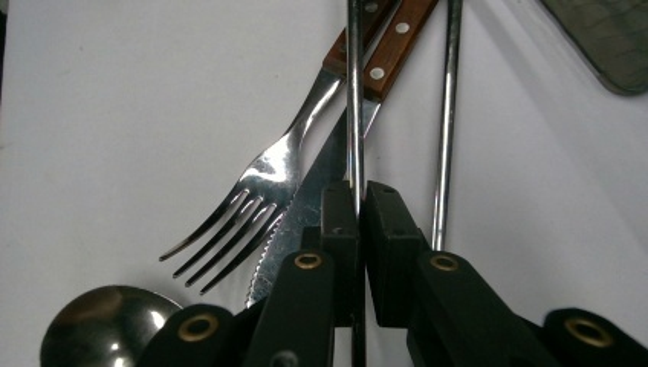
The spot at column 51, row 191 closer than the metal chopstick at column 353, row 84?
Answer: No
Camera-to-spot at column 49, row 188 range (inches)?
Answer: 6 in
How far does the spot at column 58, row 133 lie from the point of view of this shot (inches)?
Answer: 6 in
Distance from camera to the spot at column 29, row 295: does it exceed 3 in?
Answer: Yes
In three-dimensional space, how far apart are the metal chopstick at column 353, row 84 and the spot at column 570, row 26 (inches)?
Answer: 4 in
Tell me the distance from the viewpoint to the spot at column 570, row 26. (Unit: inches)
Answer: 6 in
Not the pixel distance, the real one: how far is the spot at column 51, row 191 from the spot at column 58, row 133 (inches)?
Answer: 1 in
